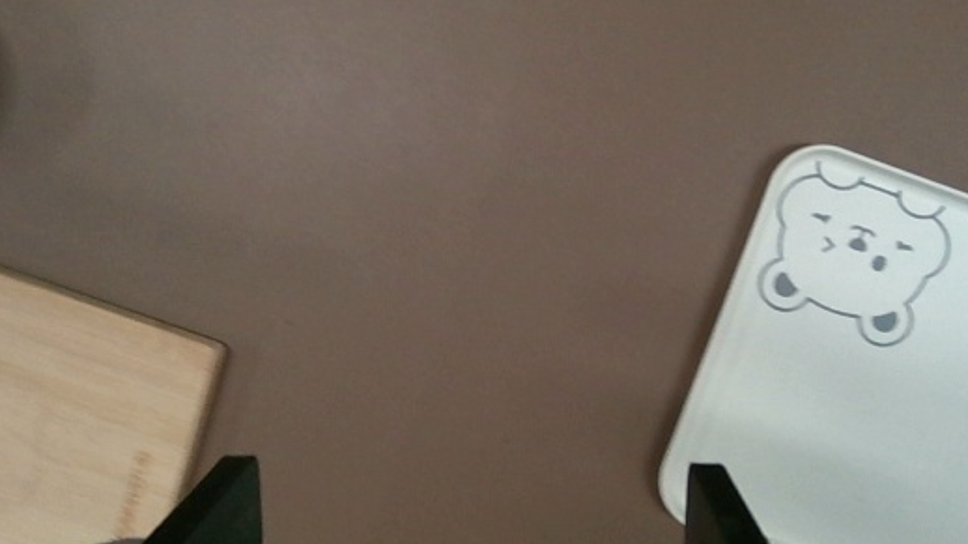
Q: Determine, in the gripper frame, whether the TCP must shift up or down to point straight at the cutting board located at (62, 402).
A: down
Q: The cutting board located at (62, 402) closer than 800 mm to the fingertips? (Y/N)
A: Y
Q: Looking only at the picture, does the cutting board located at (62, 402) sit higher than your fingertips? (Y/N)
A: Y
